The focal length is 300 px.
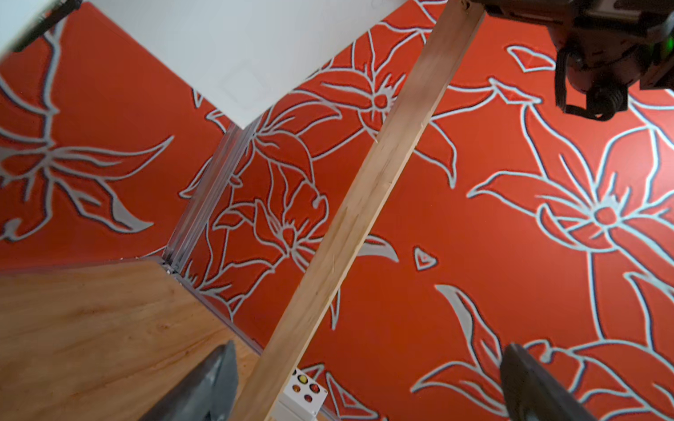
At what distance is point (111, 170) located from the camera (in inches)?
19.46

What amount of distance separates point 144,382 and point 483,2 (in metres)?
0.48

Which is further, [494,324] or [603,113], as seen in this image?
[494,324]

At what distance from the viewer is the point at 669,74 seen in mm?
155

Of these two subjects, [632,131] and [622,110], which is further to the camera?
[632,131]

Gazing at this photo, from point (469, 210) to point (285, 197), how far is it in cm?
35.0

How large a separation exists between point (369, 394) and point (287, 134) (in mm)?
479

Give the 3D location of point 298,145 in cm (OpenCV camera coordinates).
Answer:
(-7.3, -12.6, 60.9)

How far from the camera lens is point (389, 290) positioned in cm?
53.2

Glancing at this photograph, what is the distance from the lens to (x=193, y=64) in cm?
13.4

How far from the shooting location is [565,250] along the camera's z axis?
1.414ft

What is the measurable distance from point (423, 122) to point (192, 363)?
16.58 inches

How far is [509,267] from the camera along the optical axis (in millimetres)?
461

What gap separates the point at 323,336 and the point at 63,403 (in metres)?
0.34

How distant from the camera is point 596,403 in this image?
41.4cm

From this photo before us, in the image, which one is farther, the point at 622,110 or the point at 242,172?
the point at 242,172

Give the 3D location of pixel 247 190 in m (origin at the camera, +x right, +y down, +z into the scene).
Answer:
(-0.180, -0.042, 0.645)

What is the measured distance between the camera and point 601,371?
412 mm

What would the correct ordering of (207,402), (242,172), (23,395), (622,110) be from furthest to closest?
(242,172), (23,395), (622,110), (207,402)

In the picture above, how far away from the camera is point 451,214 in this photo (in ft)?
1.63

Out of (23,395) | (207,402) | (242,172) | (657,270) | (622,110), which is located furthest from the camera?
(242,172)

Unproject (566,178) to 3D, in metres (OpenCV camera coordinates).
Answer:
(0.363, -0.048, 0.432)

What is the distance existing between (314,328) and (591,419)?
0.19 m
